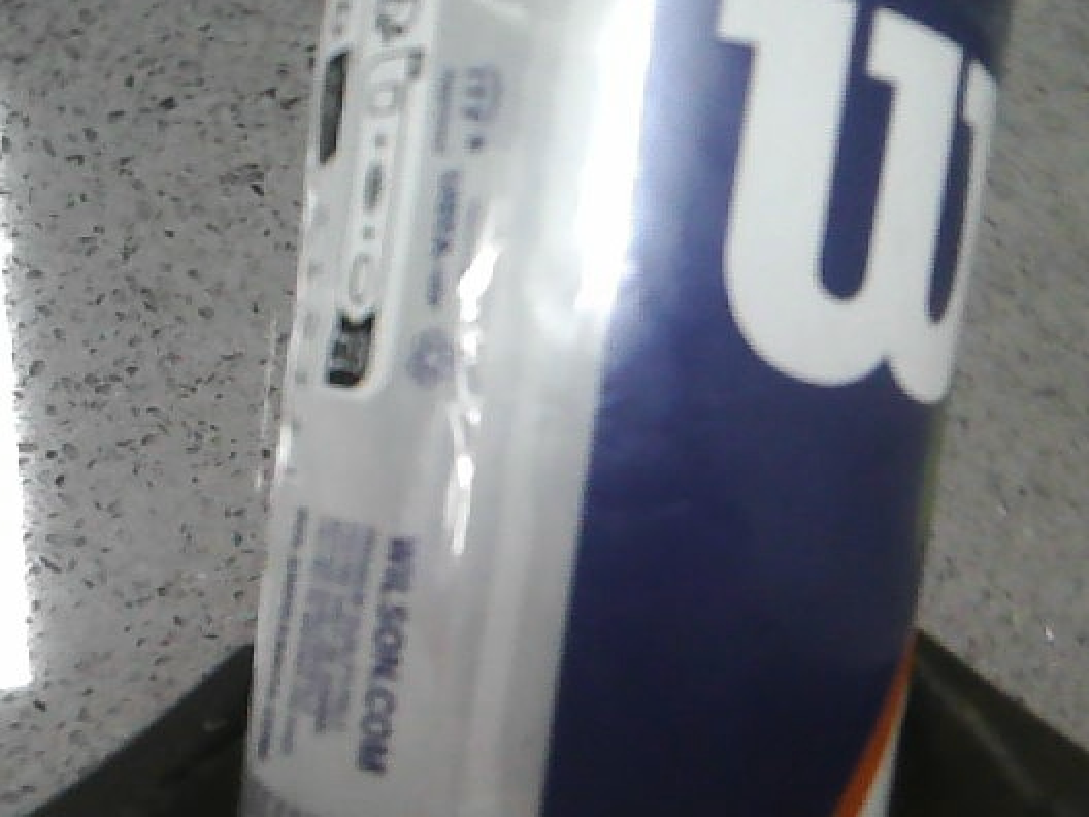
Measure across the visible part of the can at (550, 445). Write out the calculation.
Physical size ≈ 5.3 cm
Opposite edges: (284, 418), (928, 485)
Size in pixels = sqrt((928 - 284)^2 + (485 - 418)^2) = 647 px
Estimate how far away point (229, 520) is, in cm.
21.8
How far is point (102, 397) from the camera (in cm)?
21.3
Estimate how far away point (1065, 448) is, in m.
0.293
